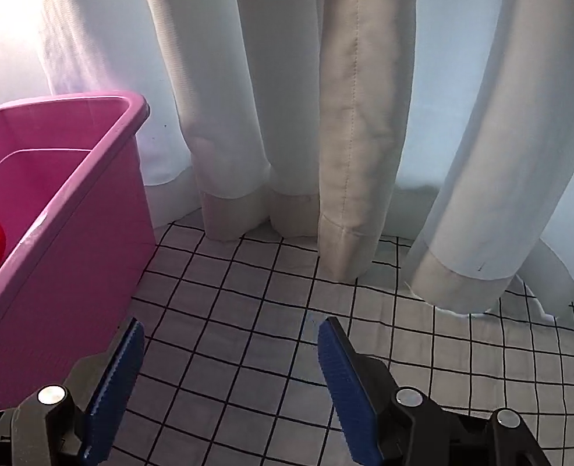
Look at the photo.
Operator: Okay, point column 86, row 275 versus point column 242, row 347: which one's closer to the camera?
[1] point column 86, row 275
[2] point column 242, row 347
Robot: 1
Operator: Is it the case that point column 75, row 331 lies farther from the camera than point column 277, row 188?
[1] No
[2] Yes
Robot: 1
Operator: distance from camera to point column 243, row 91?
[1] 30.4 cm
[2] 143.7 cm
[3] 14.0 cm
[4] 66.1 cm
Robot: 1
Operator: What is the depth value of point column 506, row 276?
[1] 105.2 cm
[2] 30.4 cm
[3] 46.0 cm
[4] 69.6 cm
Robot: 2
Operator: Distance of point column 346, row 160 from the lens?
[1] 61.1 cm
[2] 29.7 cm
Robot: 2
